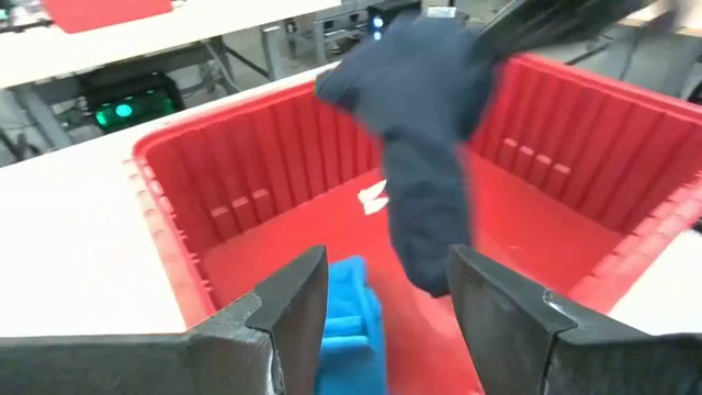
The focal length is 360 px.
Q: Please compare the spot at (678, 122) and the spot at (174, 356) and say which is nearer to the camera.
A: In this photo, of the spot at (678, 122) and the spot at (174, 356), the one closer to the camera is the spot at (174, 356).
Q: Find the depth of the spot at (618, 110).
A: From the viewpoint of this photo, the spot at (618, 110) is 45.2 cm away.
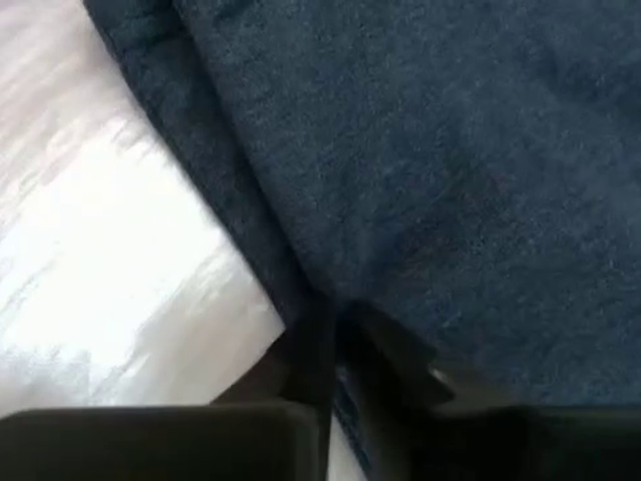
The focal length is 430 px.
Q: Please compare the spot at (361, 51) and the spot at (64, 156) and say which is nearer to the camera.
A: In this photo, of the spot at (361, 51) and the spot at (64, 156), the one closer to the camera is the spot at (64, 156).
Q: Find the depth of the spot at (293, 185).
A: From the viewpoint of this photo, the spot at (293, 185) is 12.3 cm away.
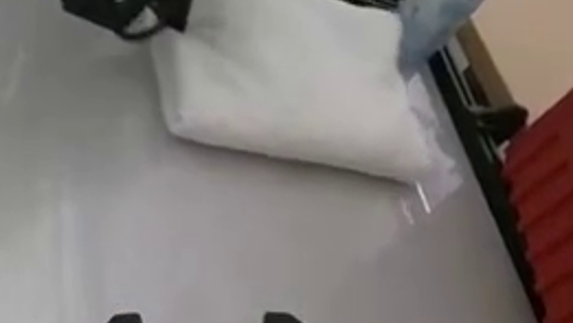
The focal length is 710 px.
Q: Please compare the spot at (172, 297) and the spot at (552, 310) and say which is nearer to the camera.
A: In this photo, of the spot at (172, 297) and the spot at (552, 310), the one closer to the camera is the spot at (172, 297).
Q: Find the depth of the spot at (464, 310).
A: From the viewpoint of this photo, the spot at (464, 310) is 57.9 cm away.
